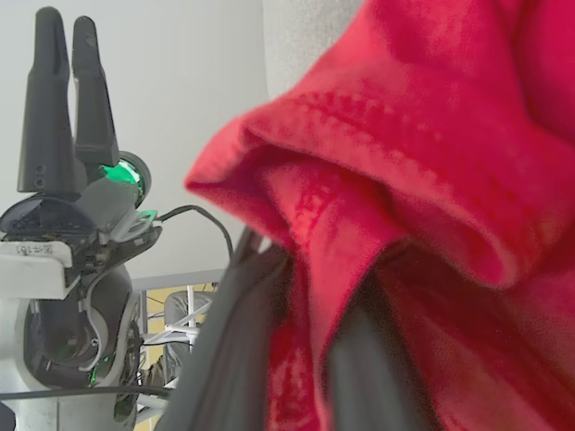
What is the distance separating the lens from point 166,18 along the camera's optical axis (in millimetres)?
597

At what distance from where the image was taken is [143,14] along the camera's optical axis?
0.591 m

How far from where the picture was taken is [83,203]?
0.214 metres

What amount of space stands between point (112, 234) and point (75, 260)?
0.093ft

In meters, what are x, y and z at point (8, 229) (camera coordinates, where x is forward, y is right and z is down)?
(0.199, -0.122, 0.006)

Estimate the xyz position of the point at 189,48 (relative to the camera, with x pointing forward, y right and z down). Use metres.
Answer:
(0.614, -0.138, -0.235)

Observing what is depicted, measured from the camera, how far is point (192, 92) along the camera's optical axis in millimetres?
635

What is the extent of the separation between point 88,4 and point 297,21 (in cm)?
40.9

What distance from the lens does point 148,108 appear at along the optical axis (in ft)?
2.075

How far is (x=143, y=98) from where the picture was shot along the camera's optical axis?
0.626 metres

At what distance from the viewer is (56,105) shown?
20.0cm

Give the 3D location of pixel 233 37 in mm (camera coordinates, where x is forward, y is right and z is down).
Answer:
(621, -77, -254)

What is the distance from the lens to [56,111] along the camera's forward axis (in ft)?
0.657

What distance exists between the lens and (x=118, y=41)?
60.2 centimetres
